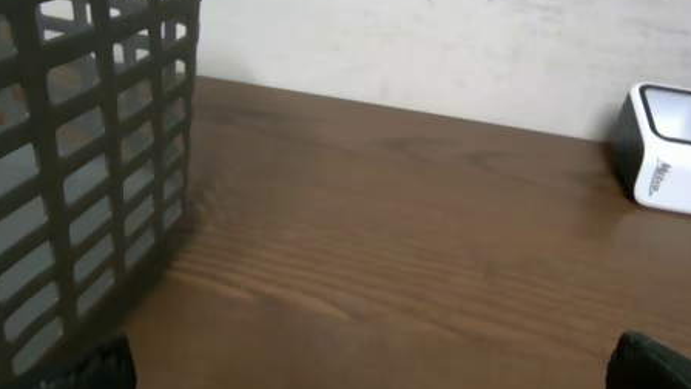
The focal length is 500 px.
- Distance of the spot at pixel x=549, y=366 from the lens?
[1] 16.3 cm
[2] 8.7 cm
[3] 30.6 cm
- 3
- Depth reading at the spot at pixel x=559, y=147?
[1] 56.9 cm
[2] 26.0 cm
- 1
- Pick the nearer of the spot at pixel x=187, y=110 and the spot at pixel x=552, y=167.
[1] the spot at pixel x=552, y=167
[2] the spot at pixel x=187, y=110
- 2
